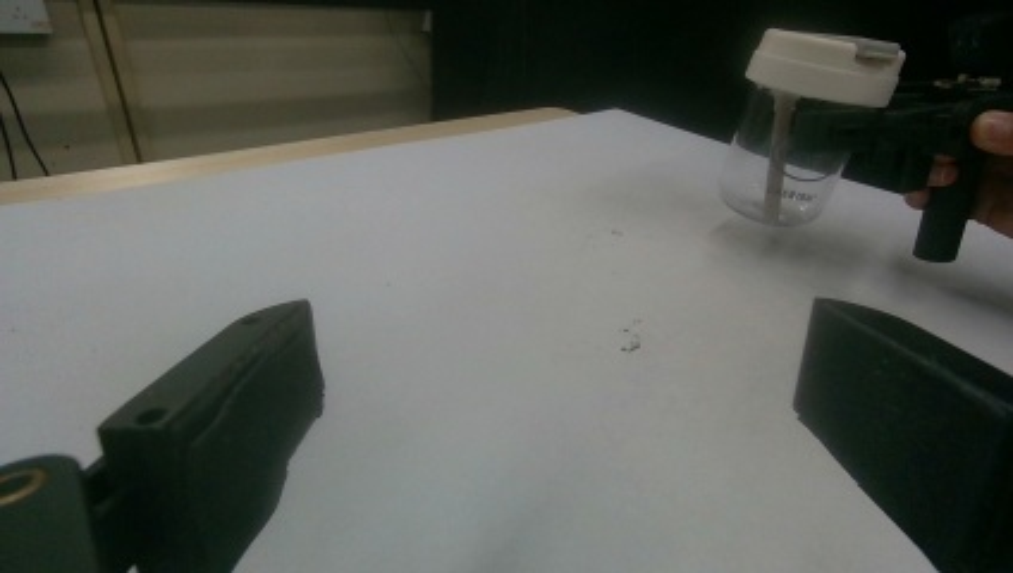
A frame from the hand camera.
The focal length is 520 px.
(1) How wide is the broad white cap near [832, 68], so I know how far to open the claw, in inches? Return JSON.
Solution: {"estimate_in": 1.3}
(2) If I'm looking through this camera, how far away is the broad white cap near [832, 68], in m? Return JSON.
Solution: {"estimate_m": 0.288}
